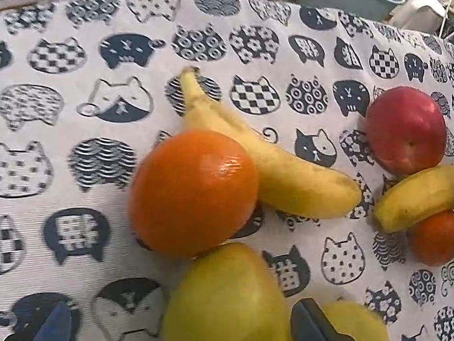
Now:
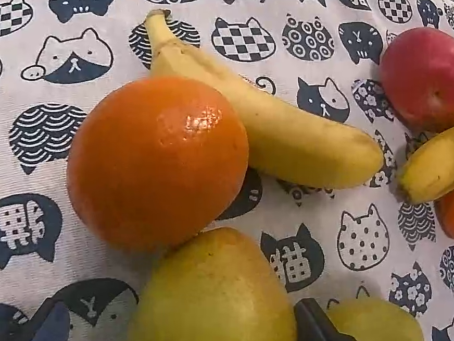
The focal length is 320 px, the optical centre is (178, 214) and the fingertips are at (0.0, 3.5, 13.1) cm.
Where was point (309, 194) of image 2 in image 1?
[300, 222]
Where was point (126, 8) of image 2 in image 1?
[163, 62]
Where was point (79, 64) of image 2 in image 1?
[125, 107]
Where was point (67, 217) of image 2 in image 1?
[115, 229]
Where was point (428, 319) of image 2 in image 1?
[398, 328]
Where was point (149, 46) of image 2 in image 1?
[182, 98]
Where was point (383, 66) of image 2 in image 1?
[368, 118]
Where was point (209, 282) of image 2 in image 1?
[225, 285]
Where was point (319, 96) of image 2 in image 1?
[312, 144]
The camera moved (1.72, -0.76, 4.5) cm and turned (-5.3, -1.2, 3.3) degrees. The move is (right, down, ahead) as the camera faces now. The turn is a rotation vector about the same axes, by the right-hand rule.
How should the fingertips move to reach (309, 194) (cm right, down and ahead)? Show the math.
In image 1: (300, 222)
Lens distortion: small
Corrected for the turn = (300, 222) rotated by (5.3, 1.2, -3.3) degrees = (308, 185)
Parallax in y = 185 − 194 = -9 px, too small to triangulate
Estimated depth ≈ 16.2 cm
Right of the camera ≈ 7.0 cm
Down from the camera ≈ -1.1 cm
From the fingertips = (right, down, depth) − fingertips = (7.0, -1.1, 16.2) − (0.0, 3.5, 13.1) = (7.0, -4.6, 3.1) cm
Between the fingers? no
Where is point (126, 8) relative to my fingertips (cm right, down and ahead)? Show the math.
In image 1: (163, 62)
Lens distortion: too large to triangulate
Estimated depth ≈ 15.9 cm
Right of the camera ≈ -3.1 cm
Down from the camera ≈ -12.1 cm
From the fingertips = (right, down, depth) − fingertips = (-3.1, -12.1, 15.9) − (0.0, 3.5, 13.1) = (-3.1, -15.6, 2.8) cm
Between the fingers? no
